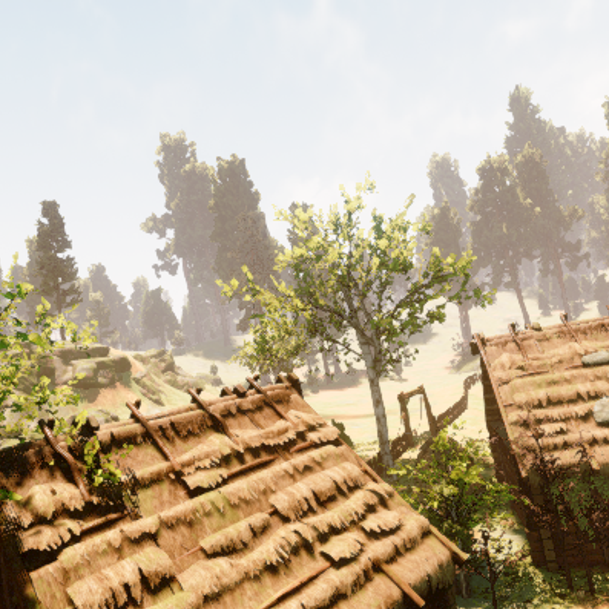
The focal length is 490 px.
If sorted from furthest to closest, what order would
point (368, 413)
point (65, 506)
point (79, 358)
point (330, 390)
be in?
point (330, 390)
point (368, 413)
point (79, 358)
point (65, 506)

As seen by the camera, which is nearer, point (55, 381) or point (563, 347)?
point (563, 347)

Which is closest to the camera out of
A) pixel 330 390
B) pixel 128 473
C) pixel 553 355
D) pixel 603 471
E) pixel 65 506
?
pixel 65 506

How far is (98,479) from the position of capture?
8.63m

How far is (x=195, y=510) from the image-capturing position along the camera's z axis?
366 inches

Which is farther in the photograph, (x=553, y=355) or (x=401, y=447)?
(x=401, y=447)

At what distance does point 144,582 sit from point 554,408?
15478 mm

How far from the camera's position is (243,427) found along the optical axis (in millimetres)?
12179

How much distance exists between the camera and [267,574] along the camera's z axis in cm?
887

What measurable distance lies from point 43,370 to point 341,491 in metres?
41.0

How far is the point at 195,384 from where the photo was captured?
63.0 meters

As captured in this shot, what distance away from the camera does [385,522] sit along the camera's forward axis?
1092 cm

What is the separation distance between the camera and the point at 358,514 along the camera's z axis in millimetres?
11078

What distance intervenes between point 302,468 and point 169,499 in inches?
135

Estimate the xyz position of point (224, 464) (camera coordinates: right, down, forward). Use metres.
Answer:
(-1.85, 3.70, 10.85)

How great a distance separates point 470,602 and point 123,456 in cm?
1285

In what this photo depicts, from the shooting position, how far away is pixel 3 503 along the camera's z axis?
26.2 feet

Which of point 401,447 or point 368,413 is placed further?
point 368,413

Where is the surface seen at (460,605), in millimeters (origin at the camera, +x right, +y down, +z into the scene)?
(4930, 9669, 15359)

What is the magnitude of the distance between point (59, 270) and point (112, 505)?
50.3 metres

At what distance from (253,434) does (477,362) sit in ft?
248

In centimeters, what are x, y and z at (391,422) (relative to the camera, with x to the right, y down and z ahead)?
(775, 1100, 4446)

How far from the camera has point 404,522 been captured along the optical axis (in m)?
11.4
